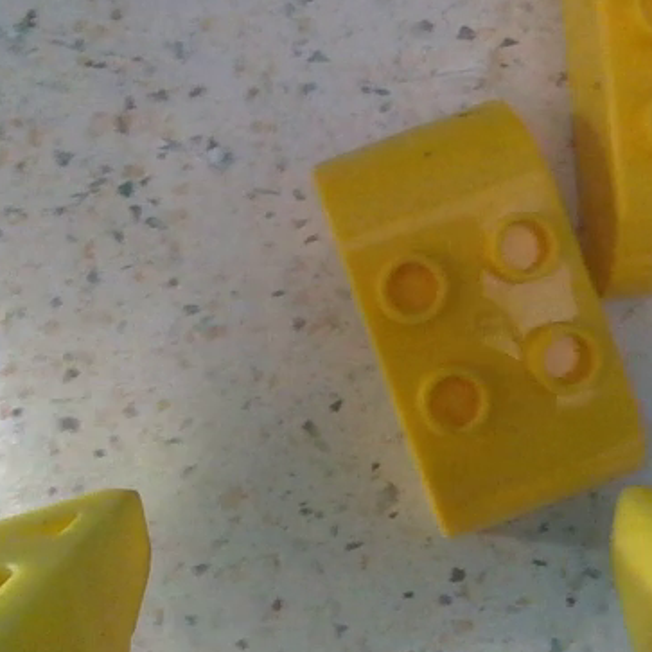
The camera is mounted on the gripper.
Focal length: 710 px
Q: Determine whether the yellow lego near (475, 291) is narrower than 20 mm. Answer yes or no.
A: No
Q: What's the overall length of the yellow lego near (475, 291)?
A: 58 mm
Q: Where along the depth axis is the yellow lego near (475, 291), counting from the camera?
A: 97 mm
